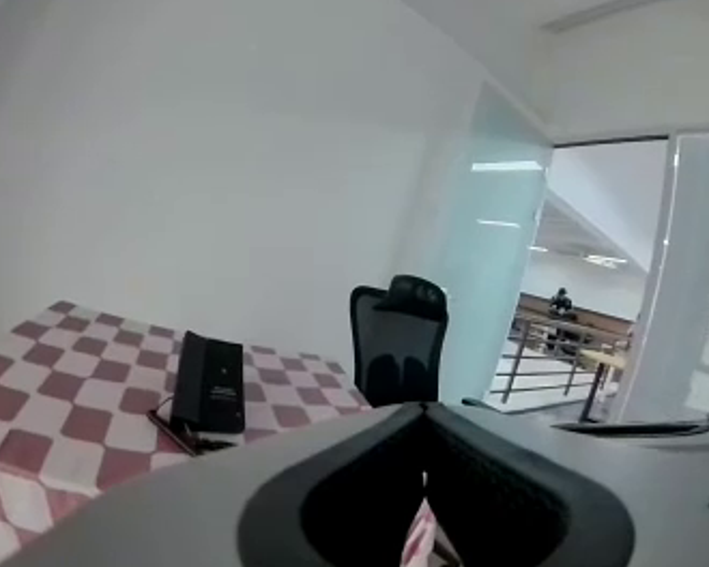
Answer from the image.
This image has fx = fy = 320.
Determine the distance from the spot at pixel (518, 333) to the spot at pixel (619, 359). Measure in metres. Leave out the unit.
1.08
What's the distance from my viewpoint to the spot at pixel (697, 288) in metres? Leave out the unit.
1.11
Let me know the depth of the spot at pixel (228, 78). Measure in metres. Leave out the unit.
1.22
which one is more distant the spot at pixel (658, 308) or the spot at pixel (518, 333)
spot at pixel (518, 333)
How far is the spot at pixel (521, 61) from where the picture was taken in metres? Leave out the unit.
1.98
